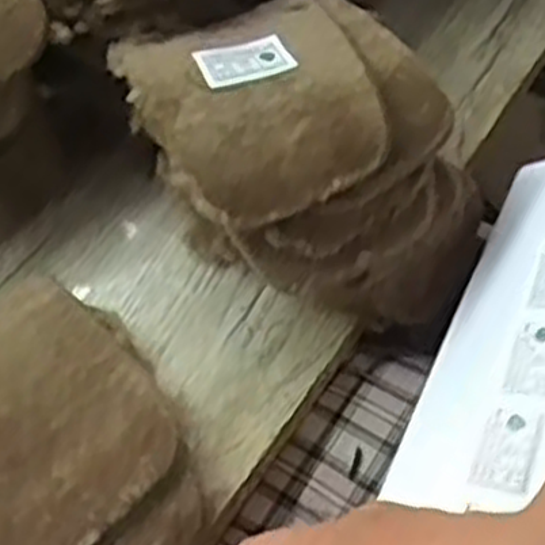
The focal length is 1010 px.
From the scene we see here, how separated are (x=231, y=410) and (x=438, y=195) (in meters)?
0.130

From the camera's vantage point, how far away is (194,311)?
463 mm

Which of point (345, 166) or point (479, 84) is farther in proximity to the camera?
point (479, 84)

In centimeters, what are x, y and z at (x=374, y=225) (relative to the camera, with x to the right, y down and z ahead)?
(4.3, -2.0, 42.4)

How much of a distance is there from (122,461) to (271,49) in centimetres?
18.9

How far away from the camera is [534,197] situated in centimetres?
45.2

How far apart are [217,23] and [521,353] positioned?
213mm

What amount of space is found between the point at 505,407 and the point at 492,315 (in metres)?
0.046

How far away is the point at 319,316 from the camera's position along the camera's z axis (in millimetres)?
454

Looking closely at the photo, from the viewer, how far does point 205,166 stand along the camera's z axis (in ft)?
1.362

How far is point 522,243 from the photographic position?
0.437m

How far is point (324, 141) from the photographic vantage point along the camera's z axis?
0.411m

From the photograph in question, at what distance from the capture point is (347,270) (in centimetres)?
42.6

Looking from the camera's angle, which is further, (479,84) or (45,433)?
(479,84)

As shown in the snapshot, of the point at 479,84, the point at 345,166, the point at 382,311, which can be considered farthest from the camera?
the point at 479,84

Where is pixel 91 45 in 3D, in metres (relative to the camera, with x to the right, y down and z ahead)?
(-0.083, -0.105, 0.469)

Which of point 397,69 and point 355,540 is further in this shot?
point 397,69

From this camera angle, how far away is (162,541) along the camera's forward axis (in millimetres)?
388

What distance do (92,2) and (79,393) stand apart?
0.575ft

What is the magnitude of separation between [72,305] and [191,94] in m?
0.106

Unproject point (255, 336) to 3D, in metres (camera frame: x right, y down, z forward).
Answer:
(-0.007, 0.029, 0.454)

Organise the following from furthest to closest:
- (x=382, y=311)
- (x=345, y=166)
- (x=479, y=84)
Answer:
1. (x=479, y=84)
2. (x=382, y=311)
3. (x=345, y=166)

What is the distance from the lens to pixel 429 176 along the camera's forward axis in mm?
439
